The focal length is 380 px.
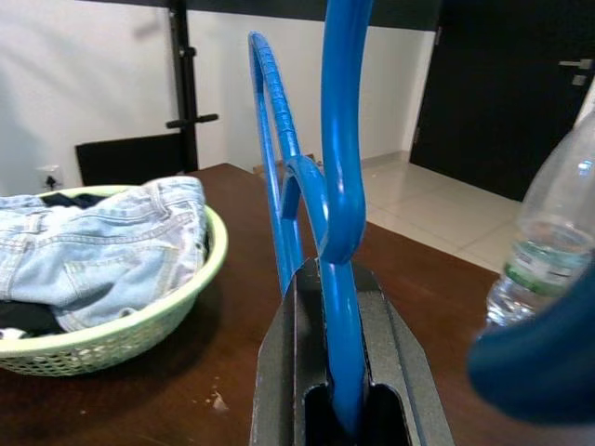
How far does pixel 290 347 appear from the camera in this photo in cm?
6.9

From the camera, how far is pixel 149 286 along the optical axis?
1.225 feet

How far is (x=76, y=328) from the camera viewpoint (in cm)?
35.5

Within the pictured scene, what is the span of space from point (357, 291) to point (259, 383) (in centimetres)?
2.8

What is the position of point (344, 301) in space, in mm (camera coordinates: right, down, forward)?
(9, 15, 70)

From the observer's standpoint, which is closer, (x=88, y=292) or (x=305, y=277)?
(x=305, y=277)

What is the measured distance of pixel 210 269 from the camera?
378 mm

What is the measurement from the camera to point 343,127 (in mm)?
61

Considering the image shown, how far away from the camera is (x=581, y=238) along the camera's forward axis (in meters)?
0.362

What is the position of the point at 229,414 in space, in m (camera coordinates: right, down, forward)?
(-0.064, 0.182, 0.346)

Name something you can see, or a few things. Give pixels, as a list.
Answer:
- black rack (182, 84)

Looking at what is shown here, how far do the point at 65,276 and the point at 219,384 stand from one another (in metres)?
0.186

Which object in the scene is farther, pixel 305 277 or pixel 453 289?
pixel 453 289

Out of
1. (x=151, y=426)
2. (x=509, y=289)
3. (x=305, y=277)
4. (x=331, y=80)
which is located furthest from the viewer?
(x=509, y=289)

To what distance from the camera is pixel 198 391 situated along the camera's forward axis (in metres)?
0.363

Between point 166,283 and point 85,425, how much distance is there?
13.8cm

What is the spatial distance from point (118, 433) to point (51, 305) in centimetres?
13.7

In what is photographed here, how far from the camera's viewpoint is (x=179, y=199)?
1.513 feet
